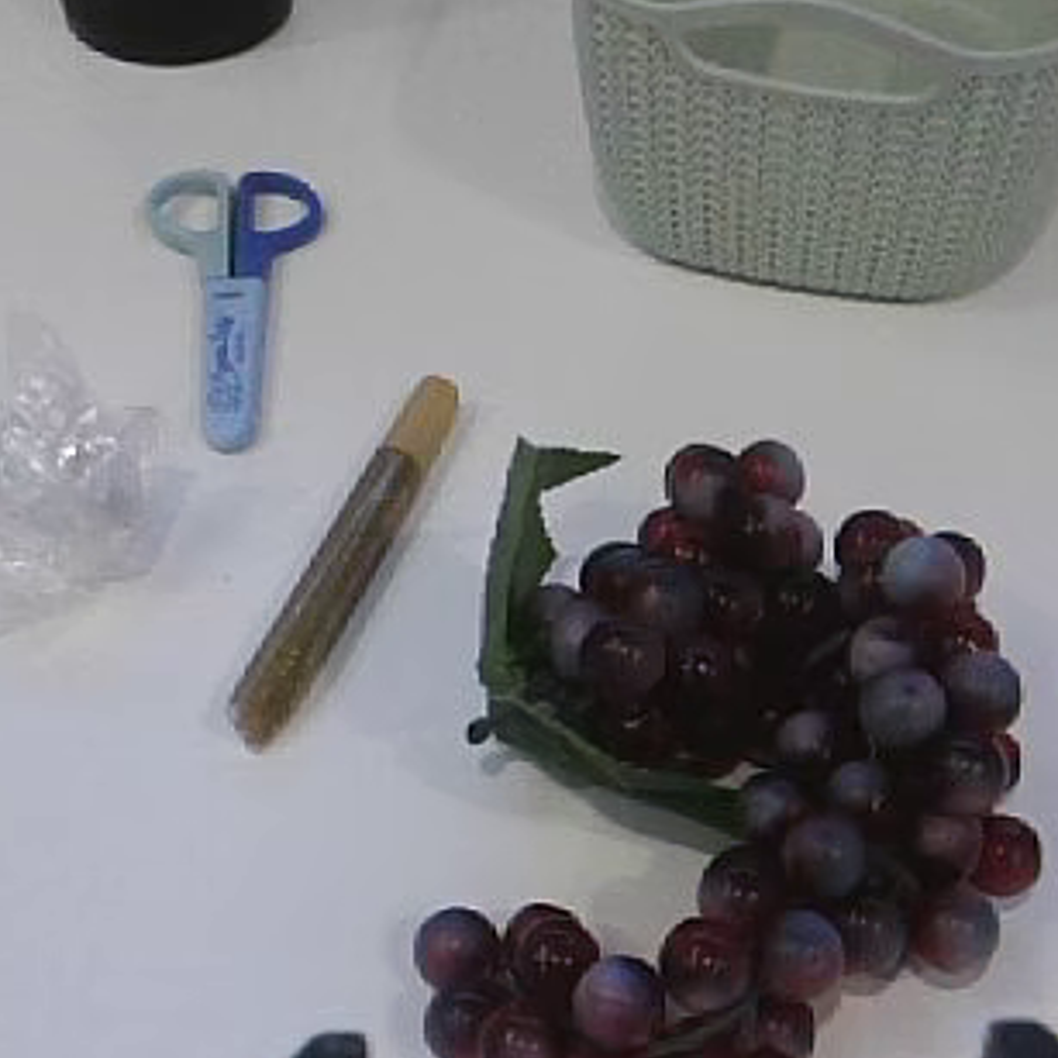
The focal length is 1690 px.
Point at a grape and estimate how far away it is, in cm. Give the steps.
Location: (618, 994)
Edge pixels: (616, 956), (616, 1049)
Span in pixels = 1049 − 956 = 93 px
Real span ≈ 1.8 cm
Depth = focal length × real span / span in pixels = 1690 × 1.8 / 93 = 32.7 cm
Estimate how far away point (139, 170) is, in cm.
55.2
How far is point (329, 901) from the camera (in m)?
0.388
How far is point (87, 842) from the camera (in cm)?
39.5
